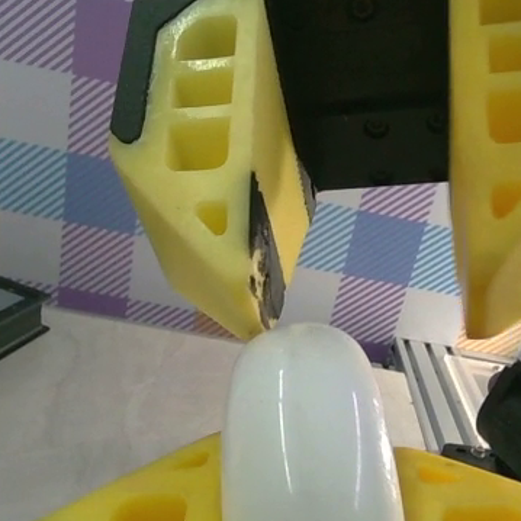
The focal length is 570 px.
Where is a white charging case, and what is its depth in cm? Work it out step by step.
Location: (312, 460)
Edges: (222, 464), (395, 464)
Span in the image = 395 − 222 = 173 px
Actual span ≈ 1.9 cm
Distance = focal length × actual span ÷ span in the image = 570 × 1.9 ÷ 173 = 6.3 cm
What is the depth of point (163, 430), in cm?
50.5
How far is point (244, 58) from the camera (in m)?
0.10
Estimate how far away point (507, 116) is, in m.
0.09
